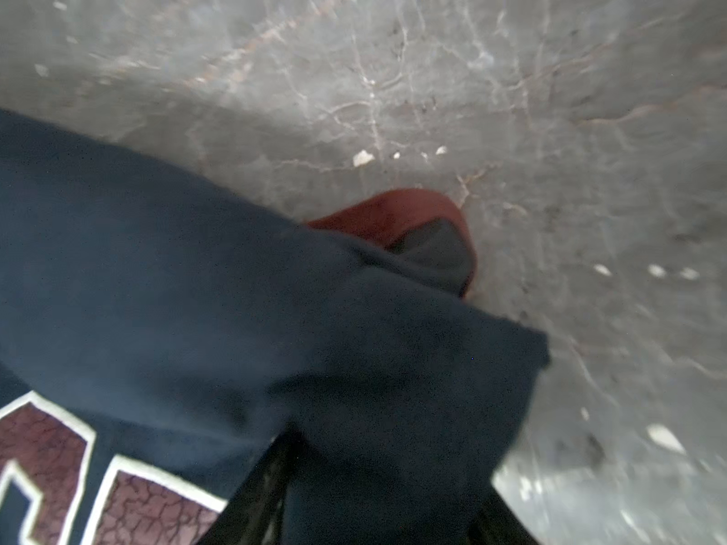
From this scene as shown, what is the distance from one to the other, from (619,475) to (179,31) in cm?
20.4

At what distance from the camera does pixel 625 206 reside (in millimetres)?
84

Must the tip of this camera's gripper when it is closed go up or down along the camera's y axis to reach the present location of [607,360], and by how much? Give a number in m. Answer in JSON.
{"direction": "up", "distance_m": 0.026}

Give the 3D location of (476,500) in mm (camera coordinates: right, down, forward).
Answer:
(25, 46, 66)

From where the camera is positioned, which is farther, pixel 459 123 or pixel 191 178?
pixel 191 178

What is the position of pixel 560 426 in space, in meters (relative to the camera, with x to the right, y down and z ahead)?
(0.061, 0.045, 0.093)

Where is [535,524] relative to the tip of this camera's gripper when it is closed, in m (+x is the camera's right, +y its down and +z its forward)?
(0.054, 0.027, 0.004)

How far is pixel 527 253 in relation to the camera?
0.299ft

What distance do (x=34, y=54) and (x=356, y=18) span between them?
144 mm

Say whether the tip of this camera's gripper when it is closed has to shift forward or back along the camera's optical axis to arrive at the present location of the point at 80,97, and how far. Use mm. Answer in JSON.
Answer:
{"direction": "forward", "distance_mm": 36}

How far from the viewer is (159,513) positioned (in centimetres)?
11.2

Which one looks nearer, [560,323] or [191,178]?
[560,323]

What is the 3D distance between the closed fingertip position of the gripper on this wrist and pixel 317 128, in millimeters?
98

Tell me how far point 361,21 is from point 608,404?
135mm

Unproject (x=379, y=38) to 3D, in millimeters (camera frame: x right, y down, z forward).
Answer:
(5, -69, 96)

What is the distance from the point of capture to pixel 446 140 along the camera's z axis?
0.094 meters

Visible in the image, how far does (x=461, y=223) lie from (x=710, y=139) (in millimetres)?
65

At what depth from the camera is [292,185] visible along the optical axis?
0.358ft

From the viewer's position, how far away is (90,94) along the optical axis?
129mm

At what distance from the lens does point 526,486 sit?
0.321ft

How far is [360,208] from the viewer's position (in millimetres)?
103

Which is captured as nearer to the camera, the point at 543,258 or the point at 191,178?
the point at 543,258

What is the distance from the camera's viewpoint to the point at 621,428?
8.9 centimetres

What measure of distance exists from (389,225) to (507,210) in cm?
3.7

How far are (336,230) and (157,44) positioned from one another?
9.7cm
